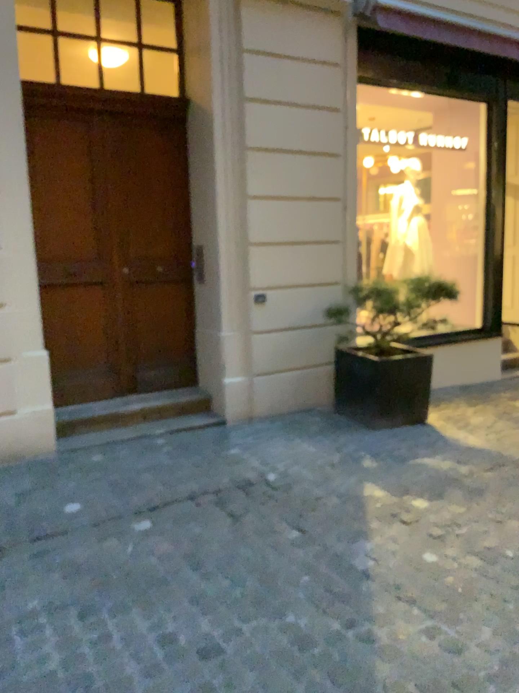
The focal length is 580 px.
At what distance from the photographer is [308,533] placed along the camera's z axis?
289 cm

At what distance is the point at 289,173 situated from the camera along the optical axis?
4953 mm

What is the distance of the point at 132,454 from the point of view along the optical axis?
164 inches

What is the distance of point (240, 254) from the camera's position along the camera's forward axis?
4.87 meters

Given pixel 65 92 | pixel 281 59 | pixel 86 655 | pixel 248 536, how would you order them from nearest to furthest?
pixel 86 655 → pixel 248 536 → pixel 65 92 → pixel 281 59

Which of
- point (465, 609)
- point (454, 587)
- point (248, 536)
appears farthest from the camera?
point (248, 536)

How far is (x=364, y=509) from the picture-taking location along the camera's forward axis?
10.4ft

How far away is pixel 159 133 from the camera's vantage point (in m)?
4.98

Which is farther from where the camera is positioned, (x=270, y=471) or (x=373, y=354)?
(x=373, y=354)

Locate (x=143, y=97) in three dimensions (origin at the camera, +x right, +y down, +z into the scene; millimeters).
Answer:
(-954, -1998, 4801)

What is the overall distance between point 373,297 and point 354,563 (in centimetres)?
274

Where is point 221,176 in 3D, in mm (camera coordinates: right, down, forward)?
(-299, -1324, 4715)

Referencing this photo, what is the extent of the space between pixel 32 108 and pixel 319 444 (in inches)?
132

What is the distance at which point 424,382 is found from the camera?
16.3 feet

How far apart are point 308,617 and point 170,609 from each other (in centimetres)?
54

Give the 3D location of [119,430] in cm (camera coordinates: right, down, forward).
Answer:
(-112, 74, 466)

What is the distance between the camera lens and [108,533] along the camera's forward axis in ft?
9.80

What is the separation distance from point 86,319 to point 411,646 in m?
3.67

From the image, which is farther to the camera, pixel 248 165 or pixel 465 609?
pixel 248 165

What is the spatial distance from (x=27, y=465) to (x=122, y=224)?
210 centimetres

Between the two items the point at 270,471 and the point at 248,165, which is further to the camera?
the point at 248,165

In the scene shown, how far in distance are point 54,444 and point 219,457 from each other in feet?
4.09

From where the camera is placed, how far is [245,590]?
7.79 ft
